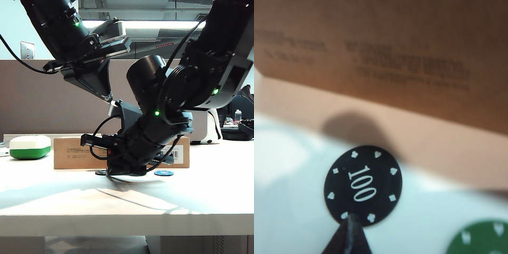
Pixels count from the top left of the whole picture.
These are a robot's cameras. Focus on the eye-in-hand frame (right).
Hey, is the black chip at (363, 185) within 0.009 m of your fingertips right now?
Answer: no
